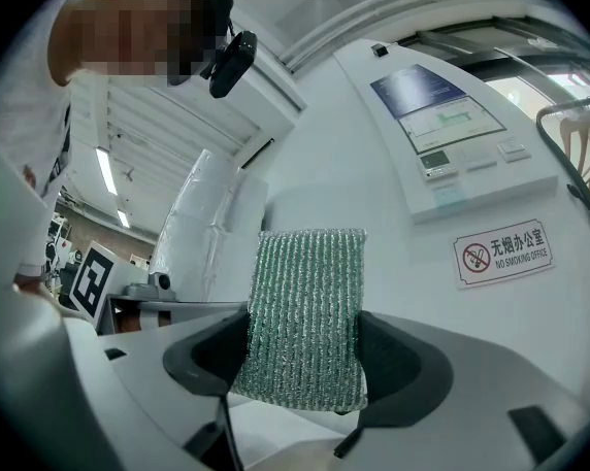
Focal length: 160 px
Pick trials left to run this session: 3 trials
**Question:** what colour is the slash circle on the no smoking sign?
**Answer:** The slash circle on the sign is red.

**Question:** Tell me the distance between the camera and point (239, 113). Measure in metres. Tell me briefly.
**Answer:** Estimated at 1.189 metres.

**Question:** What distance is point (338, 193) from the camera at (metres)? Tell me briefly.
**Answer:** Estimated at 0.542 metres.

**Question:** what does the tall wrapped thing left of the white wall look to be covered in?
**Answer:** Clear plastic wrap.

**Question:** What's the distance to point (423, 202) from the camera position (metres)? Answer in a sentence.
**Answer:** Point (423, 202) sits about 0.295 metres away.

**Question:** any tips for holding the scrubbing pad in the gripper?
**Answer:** Grip it firmly; it's soft and can squash.

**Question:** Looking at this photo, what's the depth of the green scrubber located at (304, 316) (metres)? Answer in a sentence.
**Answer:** It's about 0.082 metres away.

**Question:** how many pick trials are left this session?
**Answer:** 3 trials

